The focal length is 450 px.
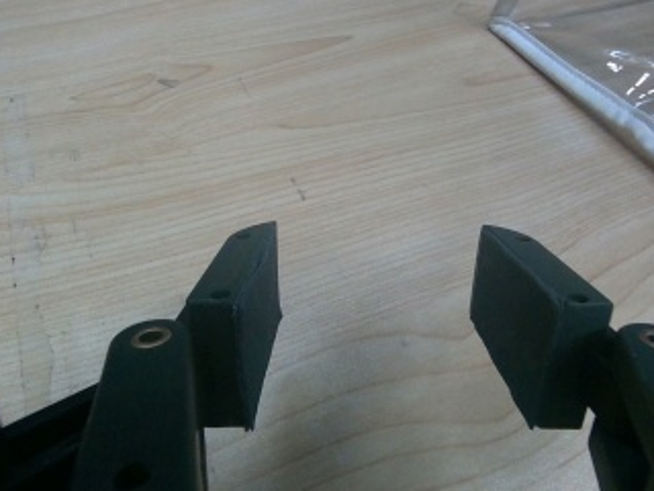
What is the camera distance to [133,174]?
6.69 inches

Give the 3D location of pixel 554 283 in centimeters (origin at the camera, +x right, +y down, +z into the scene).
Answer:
(4.0, 0.7, 7.7)

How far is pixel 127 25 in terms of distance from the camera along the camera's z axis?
22.6cm

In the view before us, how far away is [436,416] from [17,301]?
132mm

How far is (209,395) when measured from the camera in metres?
0.076

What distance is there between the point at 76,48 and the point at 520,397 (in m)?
0.239

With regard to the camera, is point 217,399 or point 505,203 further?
point 505,203

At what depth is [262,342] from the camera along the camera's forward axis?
0.088 m

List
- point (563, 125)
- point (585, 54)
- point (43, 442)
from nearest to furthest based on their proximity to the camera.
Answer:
point (43, 442)
point (563, 125)
point (585, 54)

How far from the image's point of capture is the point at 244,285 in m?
0.077

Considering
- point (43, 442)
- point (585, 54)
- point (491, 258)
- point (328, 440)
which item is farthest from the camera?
point (585, 54)

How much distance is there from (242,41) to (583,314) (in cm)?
20.4

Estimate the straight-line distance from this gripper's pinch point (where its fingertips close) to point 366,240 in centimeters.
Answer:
4.3

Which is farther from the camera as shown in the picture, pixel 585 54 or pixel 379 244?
pixel 585 54

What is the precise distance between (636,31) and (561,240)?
0.161 m

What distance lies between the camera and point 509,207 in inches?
6.49

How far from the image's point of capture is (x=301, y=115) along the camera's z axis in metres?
0.190

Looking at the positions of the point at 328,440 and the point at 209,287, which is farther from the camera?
the point at 328,440

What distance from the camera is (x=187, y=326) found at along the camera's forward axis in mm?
72

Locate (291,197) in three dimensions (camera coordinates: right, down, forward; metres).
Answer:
(-0.013, -0.018, 0.166)

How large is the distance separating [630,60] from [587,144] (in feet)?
0.250

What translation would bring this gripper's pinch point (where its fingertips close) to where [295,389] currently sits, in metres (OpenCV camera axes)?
(-0.021, 0.034, 0.013)

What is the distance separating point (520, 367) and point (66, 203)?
6.20 inches

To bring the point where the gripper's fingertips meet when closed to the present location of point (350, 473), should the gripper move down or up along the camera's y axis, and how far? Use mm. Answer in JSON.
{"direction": "down", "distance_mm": 52}

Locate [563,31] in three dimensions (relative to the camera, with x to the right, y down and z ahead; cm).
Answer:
(12.6, -11.4, 23.2)

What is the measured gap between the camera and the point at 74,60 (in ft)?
0.686

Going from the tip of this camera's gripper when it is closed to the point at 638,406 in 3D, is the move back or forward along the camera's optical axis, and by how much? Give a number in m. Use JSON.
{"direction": "back", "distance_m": 0.055}
